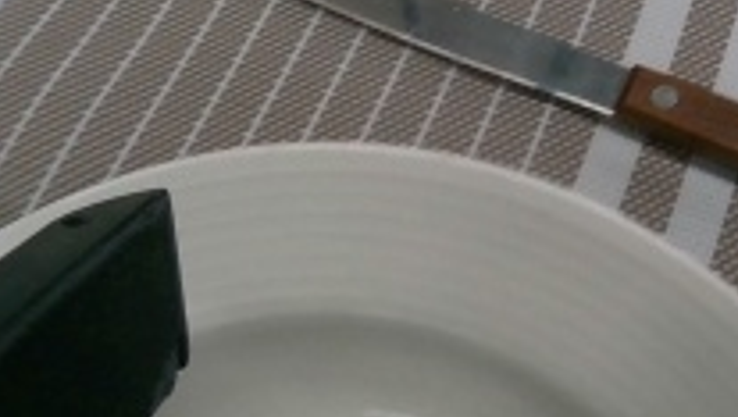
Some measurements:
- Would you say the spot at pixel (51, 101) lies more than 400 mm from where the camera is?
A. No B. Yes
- A
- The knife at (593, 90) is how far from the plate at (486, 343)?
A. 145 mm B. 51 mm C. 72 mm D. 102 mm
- C
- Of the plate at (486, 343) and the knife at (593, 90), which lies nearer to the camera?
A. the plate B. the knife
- A
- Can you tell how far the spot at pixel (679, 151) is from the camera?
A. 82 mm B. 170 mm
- B
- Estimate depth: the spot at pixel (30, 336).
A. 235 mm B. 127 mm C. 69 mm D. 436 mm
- C
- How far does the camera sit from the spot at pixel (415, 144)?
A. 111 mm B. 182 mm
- B
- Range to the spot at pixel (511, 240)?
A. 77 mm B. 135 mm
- B
